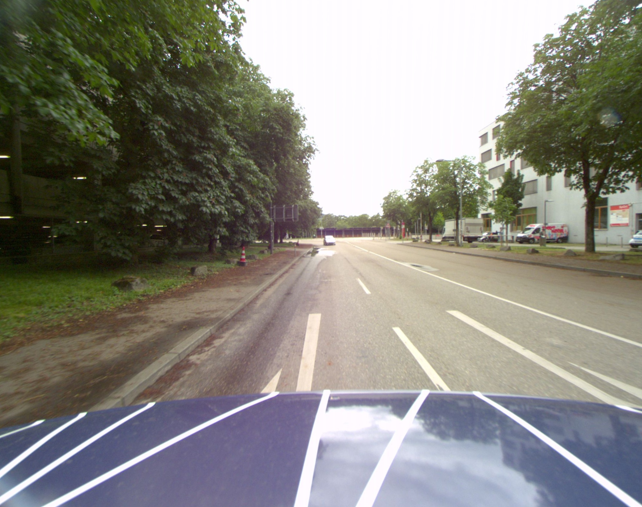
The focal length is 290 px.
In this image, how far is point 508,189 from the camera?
38.8 meters

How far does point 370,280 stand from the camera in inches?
451

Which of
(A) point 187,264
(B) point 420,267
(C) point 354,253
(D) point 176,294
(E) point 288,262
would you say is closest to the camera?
(D) point 176,294

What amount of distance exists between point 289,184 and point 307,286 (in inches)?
675

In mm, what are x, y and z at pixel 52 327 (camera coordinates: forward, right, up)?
(5053, -4508, -1230)

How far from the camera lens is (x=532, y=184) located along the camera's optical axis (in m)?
40.9

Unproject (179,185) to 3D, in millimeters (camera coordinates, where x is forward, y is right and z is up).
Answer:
(8579, -4146, 1976)

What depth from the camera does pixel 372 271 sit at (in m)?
14.1

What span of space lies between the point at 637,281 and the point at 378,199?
51395mm

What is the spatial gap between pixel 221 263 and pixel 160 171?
7.53 meters

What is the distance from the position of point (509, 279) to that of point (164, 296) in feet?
38.0

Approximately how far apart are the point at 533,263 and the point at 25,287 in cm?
1920

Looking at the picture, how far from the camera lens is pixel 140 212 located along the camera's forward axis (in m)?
7.67

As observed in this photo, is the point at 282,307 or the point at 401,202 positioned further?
the point at 401,202

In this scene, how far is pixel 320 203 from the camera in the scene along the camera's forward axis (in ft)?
141

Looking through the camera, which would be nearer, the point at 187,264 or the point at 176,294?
the point at 176,294

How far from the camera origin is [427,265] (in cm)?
1598

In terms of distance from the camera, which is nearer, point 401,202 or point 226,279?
point 226,279

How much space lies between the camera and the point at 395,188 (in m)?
62.2

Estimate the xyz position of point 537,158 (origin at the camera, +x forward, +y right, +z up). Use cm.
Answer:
(1651, 1256, 554)

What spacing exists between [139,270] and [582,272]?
1706 centimetres

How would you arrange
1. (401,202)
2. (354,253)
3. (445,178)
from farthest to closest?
1. (401,202)
2. (445,178)
3. (354,253)

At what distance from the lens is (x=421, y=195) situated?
37.1m
